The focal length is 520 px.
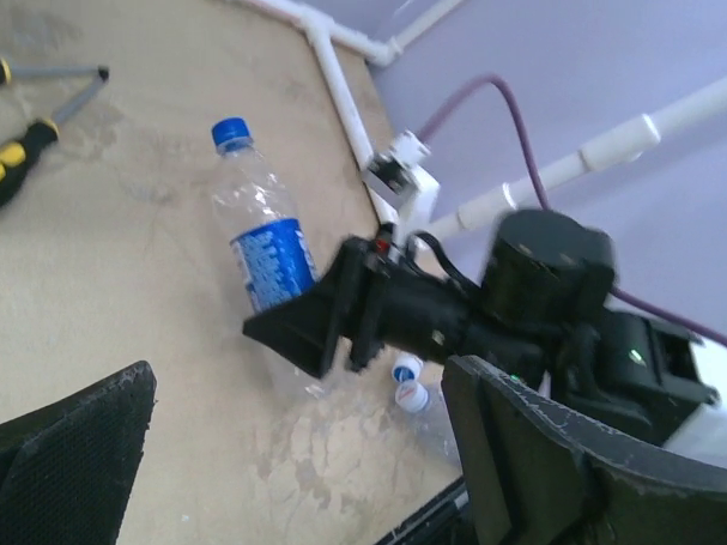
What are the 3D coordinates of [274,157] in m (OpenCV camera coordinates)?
(-0.103, -0.132, 0.590)

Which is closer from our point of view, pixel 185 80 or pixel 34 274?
pixel 34 274

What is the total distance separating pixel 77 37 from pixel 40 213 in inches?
7.46

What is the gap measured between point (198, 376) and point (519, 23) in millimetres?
700

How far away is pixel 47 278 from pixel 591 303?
1.158 feet

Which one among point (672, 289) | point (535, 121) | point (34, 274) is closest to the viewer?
point (34, 274)

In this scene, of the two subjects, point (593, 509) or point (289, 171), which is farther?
point (289, 171)

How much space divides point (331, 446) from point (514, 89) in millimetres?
600

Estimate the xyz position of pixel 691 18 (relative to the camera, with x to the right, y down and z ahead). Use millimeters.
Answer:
(406, -314, 659)

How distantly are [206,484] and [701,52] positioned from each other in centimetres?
73.9

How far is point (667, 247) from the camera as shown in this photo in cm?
68.3

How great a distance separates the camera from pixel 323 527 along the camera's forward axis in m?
0.440

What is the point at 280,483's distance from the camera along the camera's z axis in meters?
0.425

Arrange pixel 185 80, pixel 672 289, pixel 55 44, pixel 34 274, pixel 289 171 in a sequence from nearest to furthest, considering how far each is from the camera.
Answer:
1. pixel 34 274
2. pixel 55 44
3. pixel 185 80
4. pixel 289 171
5. pixel 672 289

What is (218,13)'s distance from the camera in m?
0.619

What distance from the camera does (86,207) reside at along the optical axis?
388mm

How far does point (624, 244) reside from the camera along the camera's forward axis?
712 mm

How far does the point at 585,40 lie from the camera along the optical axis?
2.405 feet

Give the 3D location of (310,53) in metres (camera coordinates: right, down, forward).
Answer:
(-0.078, -0.319, 0.750)

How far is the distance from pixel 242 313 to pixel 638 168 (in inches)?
21.95

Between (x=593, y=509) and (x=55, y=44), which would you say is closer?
(x=593, y=509)

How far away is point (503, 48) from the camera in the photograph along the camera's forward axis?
0.804 meters

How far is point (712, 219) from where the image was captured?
653mm
